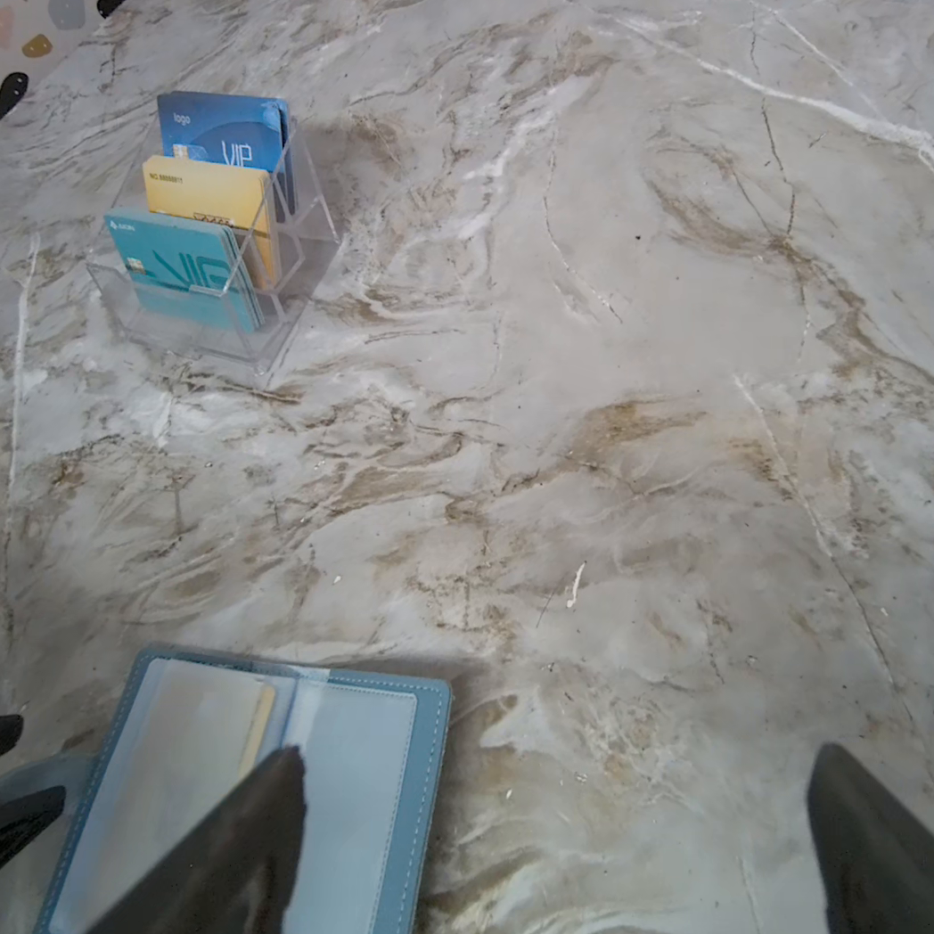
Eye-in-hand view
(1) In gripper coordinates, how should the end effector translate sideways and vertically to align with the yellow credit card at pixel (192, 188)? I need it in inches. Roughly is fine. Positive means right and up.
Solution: [-8, 2]
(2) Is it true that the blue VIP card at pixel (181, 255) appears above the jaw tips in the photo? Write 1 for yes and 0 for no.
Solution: 1
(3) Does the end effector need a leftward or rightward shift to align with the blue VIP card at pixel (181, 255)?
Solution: left
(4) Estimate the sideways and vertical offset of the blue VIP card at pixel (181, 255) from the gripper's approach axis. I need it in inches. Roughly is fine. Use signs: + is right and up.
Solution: [-8, 1]
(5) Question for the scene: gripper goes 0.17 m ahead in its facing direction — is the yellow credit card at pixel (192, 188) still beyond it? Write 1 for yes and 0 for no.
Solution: 1
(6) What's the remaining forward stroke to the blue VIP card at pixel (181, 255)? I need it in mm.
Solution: 264
